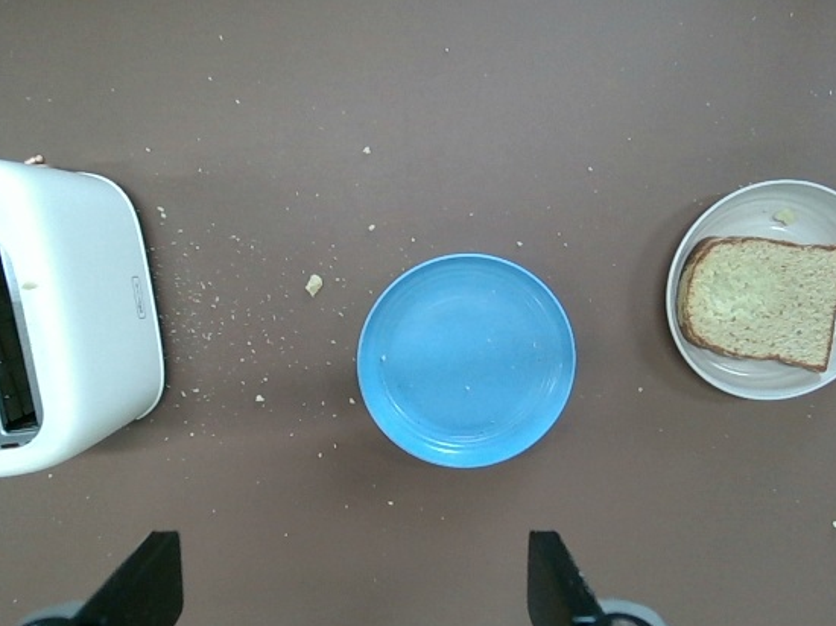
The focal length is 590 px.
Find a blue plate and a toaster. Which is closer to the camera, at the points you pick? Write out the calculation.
Blue plate: pixel (465, 363), depth: about 55.1 cm
Toaster: pixel (35, 249), depth: about 38.9 cm
Depths: 38.9 < 55.1
Closer: toaster
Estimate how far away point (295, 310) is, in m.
0.552
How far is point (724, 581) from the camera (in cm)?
58.2
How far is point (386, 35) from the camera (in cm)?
51.8
